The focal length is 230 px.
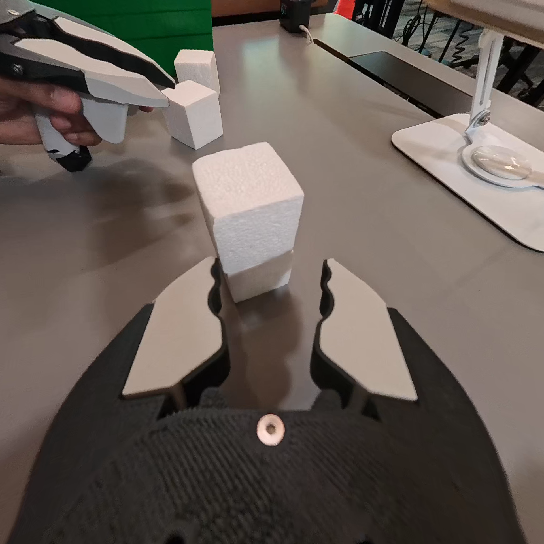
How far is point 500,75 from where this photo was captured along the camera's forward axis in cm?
209.6

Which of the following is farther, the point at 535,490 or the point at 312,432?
the point at 535,490

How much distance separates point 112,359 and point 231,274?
0.08 m

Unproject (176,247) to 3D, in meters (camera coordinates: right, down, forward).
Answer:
(-0.089, -0.023, 0.214)

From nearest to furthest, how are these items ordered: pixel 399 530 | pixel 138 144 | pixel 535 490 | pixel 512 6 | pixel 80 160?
1. pixel 399 530
2. pixel 535 490
3. pixel 512 6
4. pixel 80 160
5. pixel 138 144

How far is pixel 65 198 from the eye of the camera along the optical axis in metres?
0.24

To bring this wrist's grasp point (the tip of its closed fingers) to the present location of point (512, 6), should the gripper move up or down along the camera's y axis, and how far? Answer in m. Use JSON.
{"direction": "up", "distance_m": 0.185}

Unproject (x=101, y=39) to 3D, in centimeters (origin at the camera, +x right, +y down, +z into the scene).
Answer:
(-14.3, -19.6, 19.2)

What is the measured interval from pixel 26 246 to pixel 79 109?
0.13 meters

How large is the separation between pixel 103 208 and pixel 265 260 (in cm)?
19.9

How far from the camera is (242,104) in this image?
0.35 metres

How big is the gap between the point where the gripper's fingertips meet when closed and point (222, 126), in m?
0.25

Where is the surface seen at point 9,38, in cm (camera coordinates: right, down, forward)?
(-17.8, -15.8, 15.4)

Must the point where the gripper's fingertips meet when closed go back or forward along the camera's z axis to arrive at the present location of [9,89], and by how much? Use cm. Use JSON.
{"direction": "forward", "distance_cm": 2.9}

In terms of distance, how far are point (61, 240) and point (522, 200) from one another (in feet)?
1.57

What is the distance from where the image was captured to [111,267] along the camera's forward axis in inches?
7.89

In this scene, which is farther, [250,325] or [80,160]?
[80,160]

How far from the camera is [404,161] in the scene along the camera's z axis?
0.29 meters

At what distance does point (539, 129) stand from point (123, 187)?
57.4cm

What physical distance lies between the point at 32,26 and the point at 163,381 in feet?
0.95

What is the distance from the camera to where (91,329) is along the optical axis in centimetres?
17.2

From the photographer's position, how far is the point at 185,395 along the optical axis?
6.4 cm

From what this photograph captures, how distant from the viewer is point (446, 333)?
17.8 centimetres

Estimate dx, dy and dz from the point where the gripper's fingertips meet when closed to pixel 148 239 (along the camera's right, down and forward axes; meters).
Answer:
(-0.117, -0.024, 0.072)

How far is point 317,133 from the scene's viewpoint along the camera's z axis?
1.046 ft

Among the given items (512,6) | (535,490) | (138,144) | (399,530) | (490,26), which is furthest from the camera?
(138,144)

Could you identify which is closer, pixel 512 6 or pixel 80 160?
pixel 512 6
